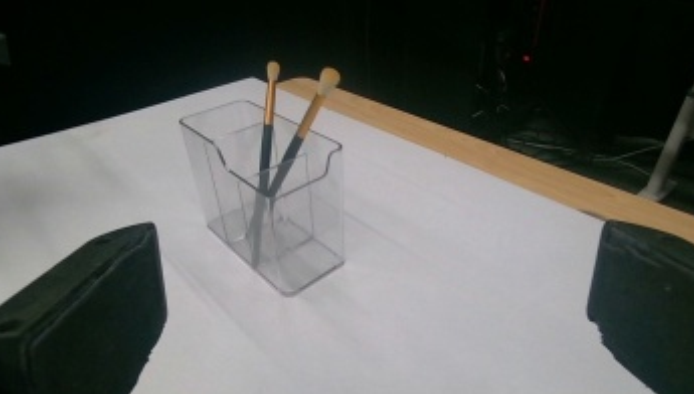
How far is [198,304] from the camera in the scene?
1.018ft

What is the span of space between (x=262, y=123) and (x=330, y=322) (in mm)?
159

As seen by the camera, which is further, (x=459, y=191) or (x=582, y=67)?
(x=582, y=67)

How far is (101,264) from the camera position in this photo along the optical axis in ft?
0.230

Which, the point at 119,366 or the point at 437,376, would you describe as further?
the point at 437,376

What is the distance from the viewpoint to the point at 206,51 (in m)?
1.065

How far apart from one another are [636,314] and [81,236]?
0.416m

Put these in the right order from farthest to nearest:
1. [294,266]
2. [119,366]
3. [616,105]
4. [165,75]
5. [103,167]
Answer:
[616,105]
[165,75]
[103,167]
[294,266]
[119,366]

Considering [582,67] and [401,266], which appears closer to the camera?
[401,266]

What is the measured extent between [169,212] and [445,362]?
0.282 metres

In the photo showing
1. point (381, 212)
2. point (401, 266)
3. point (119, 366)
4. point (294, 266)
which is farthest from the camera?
point (381, 212)

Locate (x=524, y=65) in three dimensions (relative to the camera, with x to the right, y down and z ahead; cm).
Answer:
(82.0, -61.1, 205.5)

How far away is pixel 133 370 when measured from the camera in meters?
0.076

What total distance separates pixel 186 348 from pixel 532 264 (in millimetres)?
261

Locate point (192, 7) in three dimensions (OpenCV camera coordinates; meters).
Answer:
(-0.358, -0.439, 1.007)

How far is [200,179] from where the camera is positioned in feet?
1.154

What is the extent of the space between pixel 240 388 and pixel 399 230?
0.612 feet

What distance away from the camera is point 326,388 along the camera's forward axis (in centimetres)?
25.4

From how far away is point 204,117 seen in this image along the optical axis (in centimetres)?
34.9

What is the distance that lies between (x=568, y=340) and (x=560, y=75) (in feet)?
6.196

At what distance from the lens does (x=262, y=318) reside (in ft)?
0.981

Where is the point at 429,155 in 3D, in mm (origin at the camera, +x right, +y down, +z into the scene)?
(92, -46, 492)

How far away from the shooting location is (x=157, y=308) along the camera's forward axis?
3.32 inches
